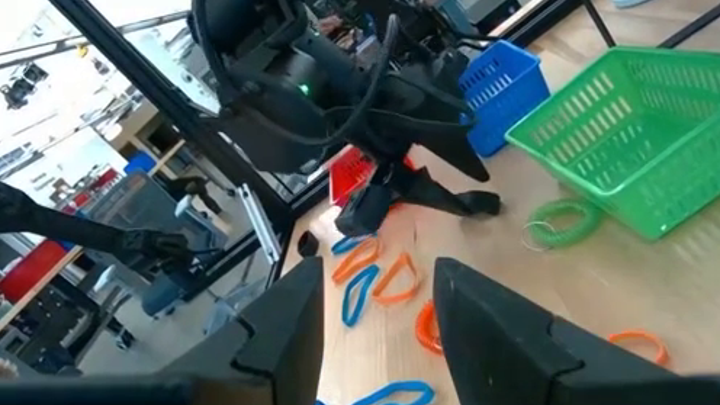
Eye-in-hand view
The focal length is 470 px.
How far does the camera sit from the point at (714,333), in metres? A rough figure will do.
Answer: 0.23 metres
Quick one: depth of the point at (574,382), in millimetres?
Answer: 59 millimetres
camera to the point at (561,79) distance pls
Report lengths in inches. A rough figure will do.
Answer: 21 inches
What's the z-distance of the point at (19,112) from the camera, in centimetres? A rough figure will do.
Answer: 383 centimetres
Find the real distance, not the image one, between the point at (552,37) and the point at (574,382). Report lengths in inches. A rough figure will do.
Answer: 27 inches
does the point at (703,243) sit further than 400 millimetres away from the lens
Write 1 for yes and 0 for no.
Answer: 0
